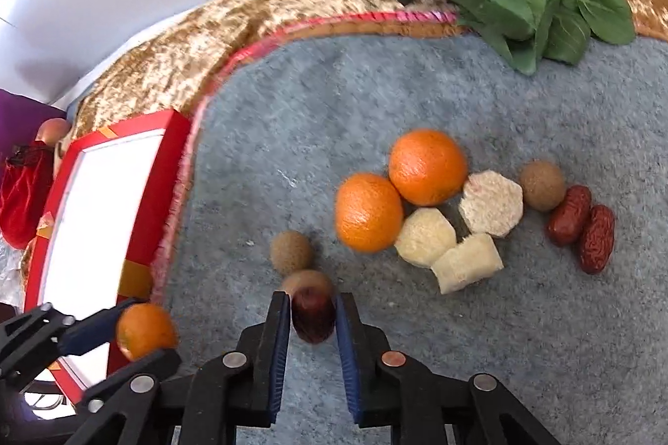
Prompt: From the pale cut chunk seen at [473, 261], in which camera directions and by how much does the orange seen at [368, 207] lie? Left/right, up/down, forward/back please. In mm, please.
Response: 39mm left, 21mm up, 20mm forward

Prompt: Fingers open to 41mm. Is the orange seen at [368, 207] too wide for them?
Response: No

